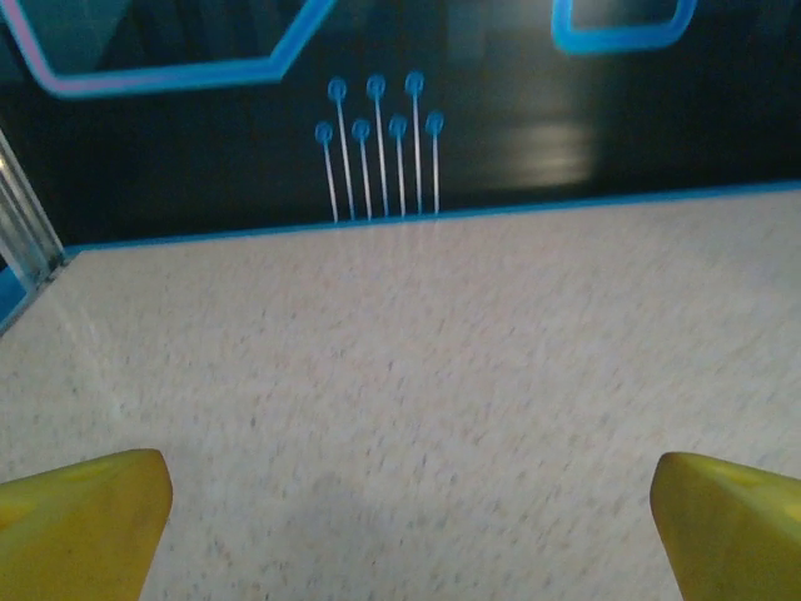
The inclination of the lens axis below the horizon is 36 deg.
